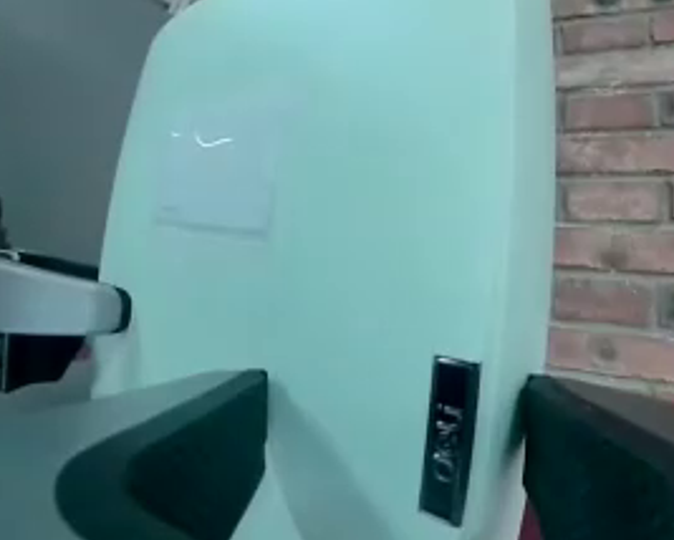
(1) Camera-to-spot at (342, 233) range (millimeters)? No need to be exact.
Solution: approx. 91 mm
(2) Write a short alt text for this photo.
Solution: Close-up of a pale mint object between two dark-tipped gripper fingers, beside a brick surface.
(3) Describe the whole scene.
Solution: A large, smooth, pale mint-coloured object with rounded corners fills most of the view, with the gripper's dark-tipped fingers on either side of it. It has a dark label with silvery lettering and a faint, shiny rectangular patch. A reddish brick surface is on the right, and a plain grey area is at the upper left.
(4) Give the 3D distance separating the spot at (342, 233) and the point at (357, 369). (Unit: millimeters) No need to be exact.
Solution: approx. 32 mm
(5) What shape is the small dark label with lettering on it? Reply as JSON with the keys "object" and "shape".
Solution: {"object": "dark label", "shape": "rectangle"}
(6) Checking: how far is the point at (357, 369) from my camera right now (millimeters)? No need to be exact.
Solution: approx. 87 mm
